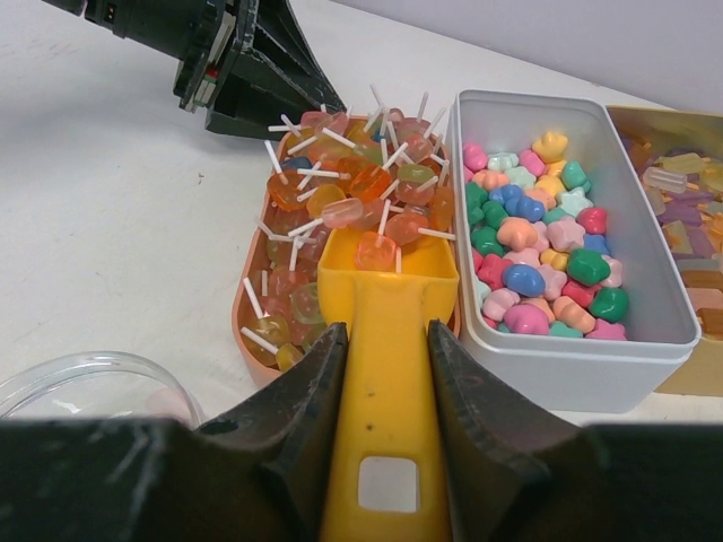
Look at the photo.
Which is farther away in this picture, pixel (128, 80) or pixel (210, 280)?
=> pixel (128, 80)
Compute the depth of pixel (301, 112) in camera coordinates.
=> 33.0 cm
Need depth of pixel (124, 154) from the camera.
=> 35.4 cm
